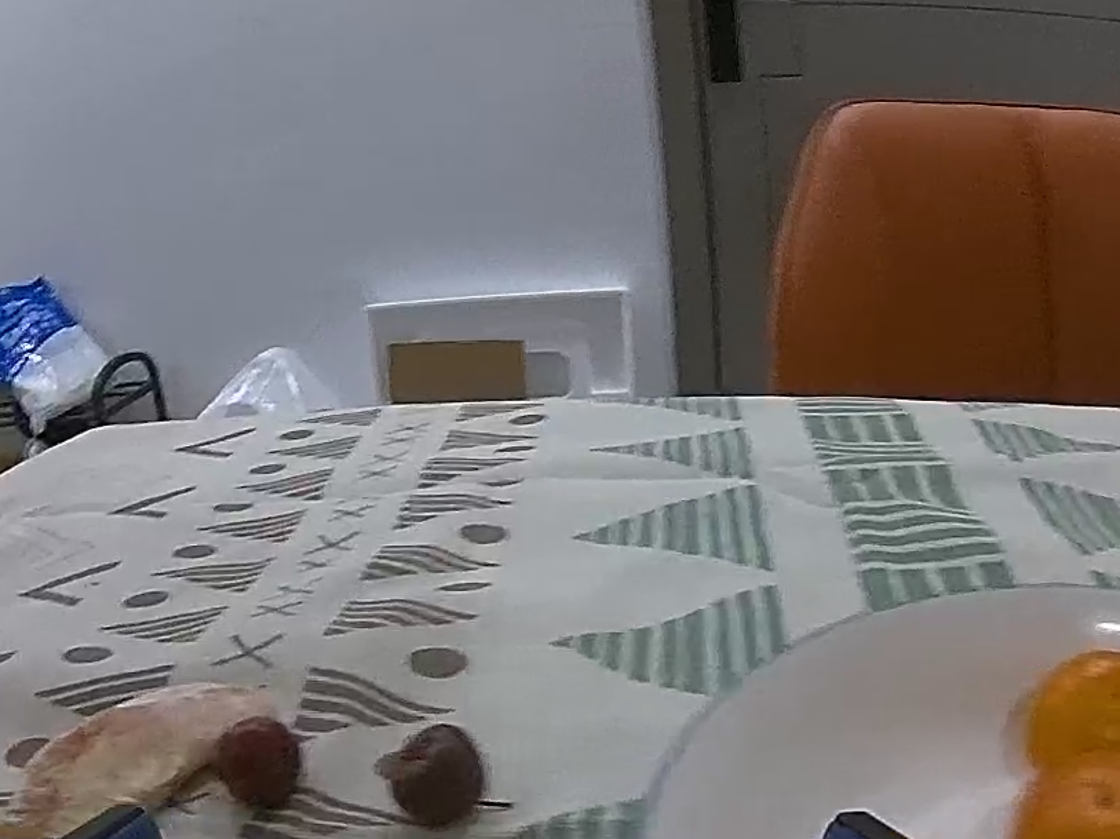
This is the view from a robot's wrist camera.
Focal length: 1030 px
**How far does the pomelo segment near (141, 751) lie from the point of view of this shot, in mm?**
277mm.

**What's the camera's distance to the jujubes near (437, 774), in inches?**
9.9in.

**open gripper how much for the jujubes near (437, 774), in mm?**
24mm.

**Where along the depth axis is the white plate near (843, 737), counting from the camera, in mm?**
233mm.

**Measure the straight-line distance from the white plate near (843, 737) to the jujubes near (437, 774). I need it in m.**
0.100m.

